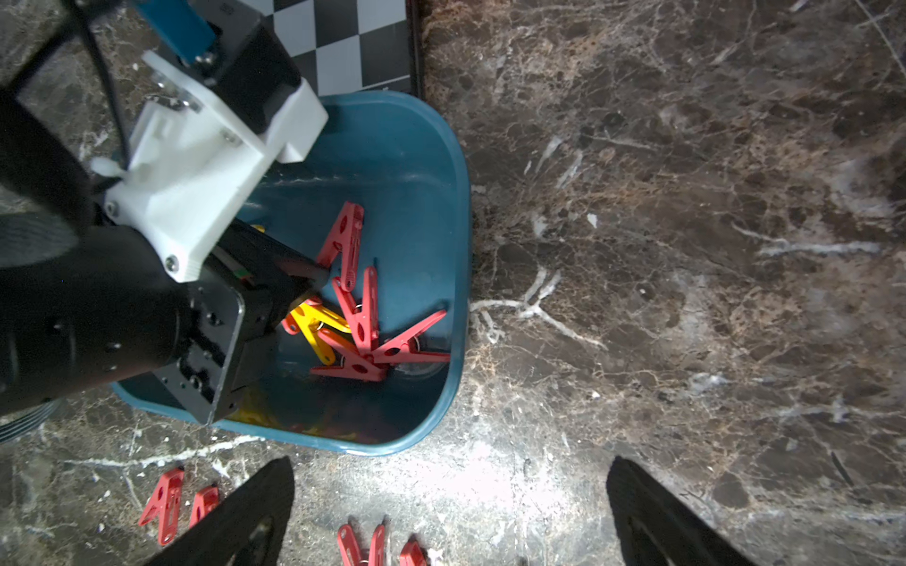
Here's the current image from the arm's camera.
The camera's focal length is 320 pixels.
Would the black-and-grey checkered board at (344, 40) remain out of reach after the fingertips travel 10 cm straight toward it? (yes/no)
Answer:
Yes
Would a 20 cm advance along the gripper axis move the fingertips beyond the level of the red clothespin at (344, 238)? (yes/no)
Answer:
Yes
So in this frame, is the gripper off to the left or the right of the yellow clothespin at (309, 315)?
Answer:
Right
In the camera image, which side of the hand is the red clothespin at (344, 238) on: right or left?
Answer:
Left
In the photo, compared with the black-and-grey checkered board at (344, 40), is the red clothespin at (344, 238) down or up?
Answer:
Down
